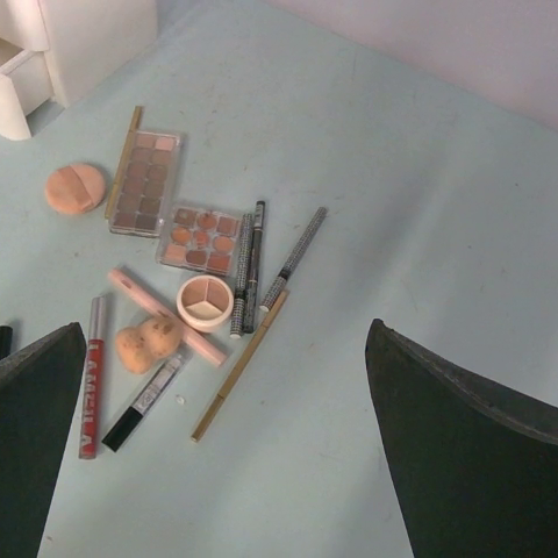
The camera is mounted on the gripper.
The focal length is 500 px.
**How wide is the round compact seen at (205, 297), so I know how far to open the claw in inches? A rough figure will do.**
2 inches.

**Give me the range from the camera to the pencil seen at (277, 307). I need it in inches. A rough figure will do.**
18 inches.

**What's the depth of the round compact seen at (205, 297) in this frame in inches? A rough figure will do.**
17 inches.

